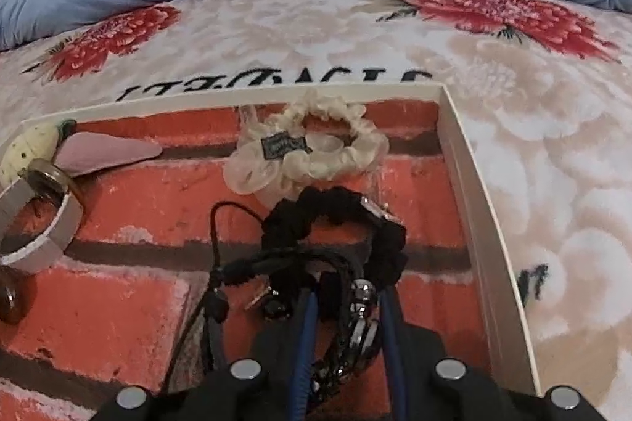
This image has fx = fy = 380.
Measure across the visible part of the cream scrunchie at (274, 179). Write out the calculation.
Physical span ≈ 8.2 cm
Edges: (224, 173), (364, 118)
Apparent span = √((364 − 224)² + (173 − 118)²) = 150 px
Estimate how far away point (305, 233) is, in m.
0.16
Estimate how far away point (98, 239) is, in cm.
17.6
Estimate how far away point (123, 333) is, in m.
0.14
